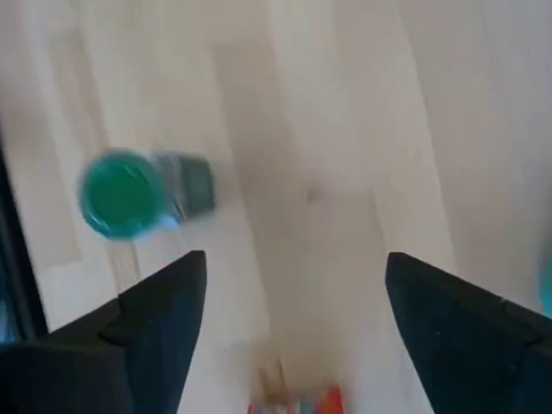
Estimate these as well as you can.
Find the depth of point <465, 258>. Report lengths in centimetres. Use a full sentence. In this image, the depth of point <465, 258> is roughly 27.1 centimetres.
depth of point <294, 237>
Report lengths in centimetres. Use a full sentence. The range from the camera to point <294, 237> is 28.1 centimetres.
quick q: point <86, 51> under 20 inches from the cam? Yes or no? yes
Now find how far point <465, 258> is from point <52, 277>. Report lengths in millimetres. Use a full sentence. The 3D distance between point <52, 277> and point <465, 258> comes to 323 millimetres.
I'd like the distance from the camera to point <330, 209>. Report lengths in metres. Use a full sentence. Point <330, 209> sits 0.277 metres from the camera.
